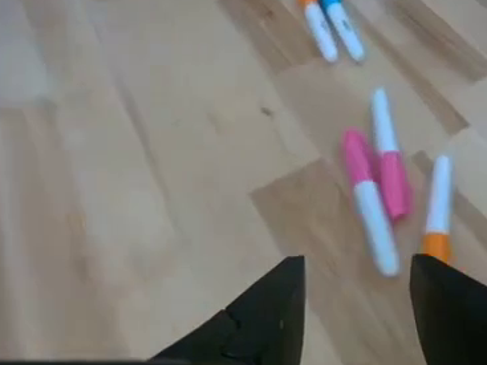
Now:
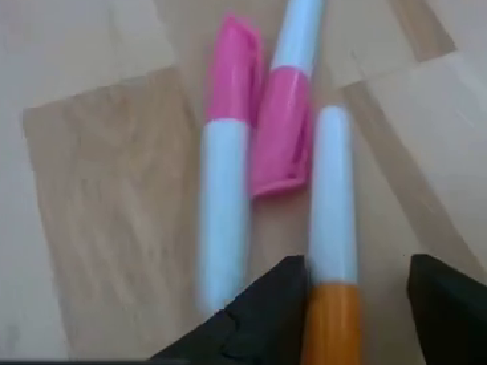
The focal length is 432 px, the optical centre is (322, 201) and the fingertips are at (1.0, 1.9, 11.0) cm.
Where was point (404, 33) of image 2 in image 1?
[439, 121]
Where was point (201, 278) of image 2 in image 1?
[375, 258]
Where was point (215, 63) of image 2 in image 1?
[347, 154]
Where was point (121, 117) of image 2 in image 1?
[300, 189]
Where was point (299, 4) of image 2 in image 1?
[382, 116]
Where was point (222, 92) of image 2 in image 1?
[357, 169]
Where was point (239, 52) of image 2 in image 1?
[359, 147]
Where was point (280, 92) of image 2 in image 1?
[389, 164]
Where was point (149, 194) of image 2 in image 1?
[325, 225]
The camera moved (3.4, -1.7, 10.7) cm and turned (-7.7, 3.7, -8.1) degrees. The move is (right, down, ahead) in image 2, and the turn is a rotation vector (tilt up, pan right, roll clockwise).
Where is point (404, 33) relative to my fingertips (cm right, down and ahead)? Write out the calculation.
Same point in image 1: (439, 121)
Lens distortion: small
Corrected for the turn = (439, 121) rotated by (7.7, -3.7, 8.1) degrees = (427, 77)
Parallax in y = 77 - 33 = 44 px
Pixels from centre = 77 - 201 = -124 px
Depth = (focal length · move down - pixels from centre · move ahead) / parallax = (432 · (-1.7) - (-124) · 10.7) / 44 = (-734.4 - (-1326.8)) / 44 = 592.4 / 44 = 13.5 cm
Right of the camera = (x - centre x) · depth / focal length = (404 - 322) · 13.5 / 432 = 2.6 cm
Down from the camera = (y - centre y) · depth / focal length = (33 - 201) · 13.5 / 432 = -5.2 cm
Offset = (right, down, depth) - fingertips = (2.6, -5.2, 13.5) - (1.0, 1.9, 11.0) = (1.6, -7.1, 2.5) cm
Between the fingers? no
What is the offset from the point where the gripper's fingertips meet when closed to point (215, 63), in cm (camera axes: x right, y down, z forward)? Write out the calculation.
Same point in image 1: (347, 154)
Lens distortion: small
Corrected for the turn = (347, 154) rotated by (7.7, -3.7, 8.1) degrees = (330, 97)
Parallax in x = 330 - 215 = 115 px
Pixels from centre = 330 - 322 = 8 px
Depth = (focal length · move right - pixels from centre · move ahead) / parallax = (432 · 3.4 - 8 · 10.7) / 115 = (1468.8 - 85.6) / 115 = 1383.2 / 115 = 12.0 cm
Right of the camera = (x - centre x) · depth / focal length = (215 - 322) · 12.0 / 432 = -3.0 cm
Down from the camera = (y - centre y) · depth / focal length = (63 - 201) · 12.0 / 432 = -3.8 cm
Offset = (right, down, depth) - fingertips = (-3.0, -3.8, 12.0) - (1.0, 1.9, 11.0) = (-4.0, -5.7, 1.0) cm
Between the fingers? no
